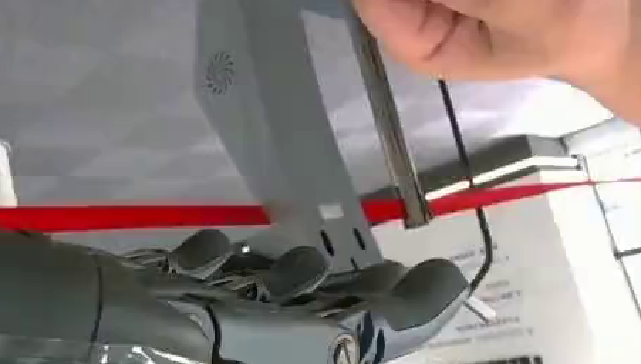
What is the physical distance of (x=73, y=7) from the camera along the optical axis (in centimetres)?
181.8

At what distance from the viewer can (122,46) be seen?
216.2 centimetres

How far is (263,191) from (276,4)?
0.443 metres

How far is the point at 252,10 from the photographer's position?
130.6cm

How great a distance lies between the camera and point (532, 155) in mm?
5355

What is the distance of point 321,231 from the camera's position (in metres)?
1.209

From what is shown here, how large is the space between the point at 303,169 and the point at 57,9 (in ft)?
3.502

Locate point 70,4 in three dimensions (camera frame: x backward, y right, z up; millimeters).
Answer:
(-1791, -762, 538)

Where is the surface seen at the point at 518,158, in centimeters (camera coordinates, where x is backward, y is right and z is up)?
(-539.2, 168.6, 21.1)

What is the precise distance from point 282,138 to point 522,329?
4.459 m

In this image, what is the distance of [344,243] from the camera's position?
1.237 metres

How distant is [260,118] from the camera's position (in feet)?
4.056

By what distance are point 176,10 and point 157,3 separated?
89 millimetres

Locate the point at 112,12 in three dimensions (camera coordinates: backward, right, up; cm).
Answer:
(-190.7, -66.9, 54.7)

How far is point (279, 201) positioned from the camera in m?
1.211

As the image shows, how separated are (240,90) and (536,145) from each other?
463.1 centimetres

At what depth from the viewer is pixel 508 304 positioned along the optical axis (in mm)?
5267
